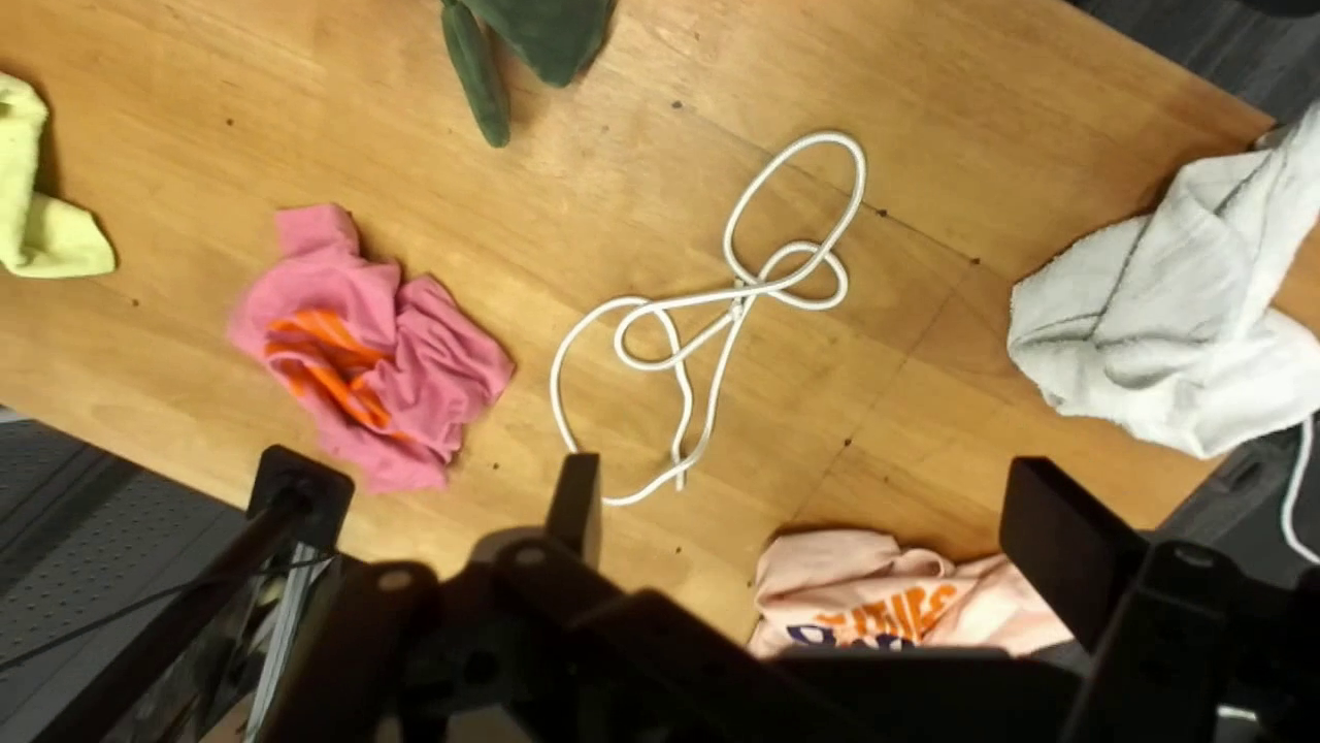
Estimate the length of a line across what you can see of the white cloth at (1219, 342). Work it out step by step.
Actual size ~ 15.1 cm
Opposite edges: (1156, 210), (1263, 434)
Size in pixels = sqrt((1263 - 1156)**2 + (434 - 210)**2) = 248 px
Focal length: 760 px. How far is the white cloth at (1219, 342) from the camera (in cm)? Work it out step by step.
Depth = focal length * actual size / size in pixels = 760 * 15.1 / 248 = 46.3 cm
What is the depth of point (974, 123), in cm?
44.8
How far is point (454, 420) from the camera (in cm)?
51.3
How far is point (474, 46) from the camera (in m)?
0.42
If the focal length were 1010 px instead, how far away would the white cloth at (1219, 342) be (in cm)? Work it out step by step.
Depth = focal length * actual size / size in pixels = 1010 * 15.1 / 248 = 61.5 cm
